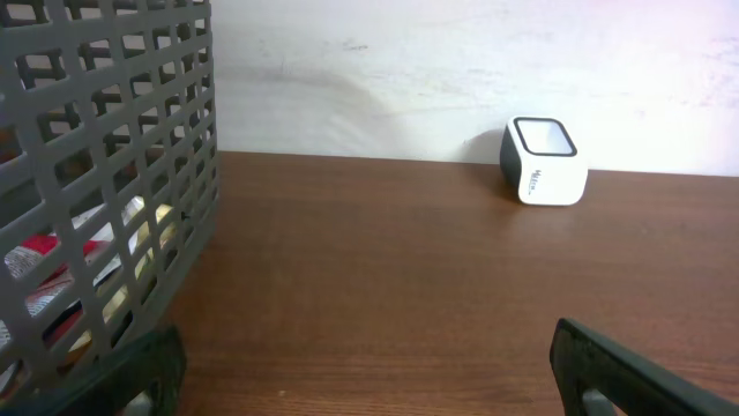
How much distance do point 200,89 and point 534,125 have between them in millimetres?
439

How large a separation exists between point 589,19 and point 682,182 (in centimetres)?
30.6

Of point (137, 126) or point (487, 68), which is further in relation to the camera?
point (487, 68)

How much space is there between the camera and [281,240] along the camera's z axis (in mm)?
415

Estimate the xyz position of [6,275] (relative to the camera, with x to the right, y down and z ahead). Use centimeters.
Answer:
(-14.2, 2.6, 14.5)

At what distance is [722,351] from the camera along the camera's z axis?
1.009ft

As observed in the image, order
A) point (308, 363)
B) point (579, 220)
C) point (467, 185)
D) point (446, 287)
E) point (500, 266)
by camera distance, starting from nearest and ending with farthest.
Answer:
point (308, 363)
point (446, 287)
point (500, 266)
point (579, 220)
point (467, 185)

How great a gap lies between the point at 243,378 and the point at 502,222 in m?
0.342

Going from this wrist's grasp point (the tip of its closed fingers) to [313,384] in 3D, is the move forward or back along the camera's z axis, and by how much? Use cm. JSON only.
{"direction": "forward", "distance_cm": 17.1}

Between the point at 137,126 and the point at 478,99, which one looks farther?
the point at 478,99

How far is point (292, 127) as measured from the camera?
2.030ft

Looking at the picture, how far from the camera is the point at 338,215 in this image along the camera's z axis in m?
0.466

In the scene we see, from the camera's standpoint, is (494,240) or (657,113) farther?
(657,113)

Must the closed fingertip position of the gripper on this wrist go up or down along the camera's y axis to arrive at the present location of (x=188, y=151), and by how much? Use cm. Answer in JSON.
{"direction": "up", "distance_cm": 8.0}

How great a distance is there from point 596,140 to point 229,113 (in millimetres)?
602

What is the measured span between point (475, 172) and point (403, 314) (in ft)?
1.084

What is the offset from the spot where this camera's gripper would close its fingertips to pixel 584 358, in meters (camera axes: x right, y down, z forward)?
(0.048, -0.001, -0.014)

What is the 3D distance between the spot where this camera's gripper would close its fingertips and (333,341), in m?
0.220

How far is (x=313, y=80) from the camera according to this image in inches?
22.77

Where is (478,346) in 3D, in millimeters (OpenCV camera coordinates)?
(87, 112, 302)

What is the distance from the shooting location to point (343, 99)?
1.944 ft

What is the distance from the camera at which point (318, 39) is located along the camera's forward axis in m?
0.548

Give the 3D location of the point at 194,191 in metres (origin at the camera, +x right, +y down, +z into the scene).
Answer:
(-0.159, -0.015, 0.335)

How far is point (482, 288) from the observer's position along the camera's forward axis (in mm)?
363

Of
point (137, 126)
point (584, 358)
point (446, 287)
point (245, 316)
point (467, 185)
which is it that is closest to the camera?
point (584, 358)

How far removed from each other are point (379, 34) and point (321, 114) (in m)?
0.152

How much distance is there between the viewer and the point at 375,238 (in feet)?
1.401
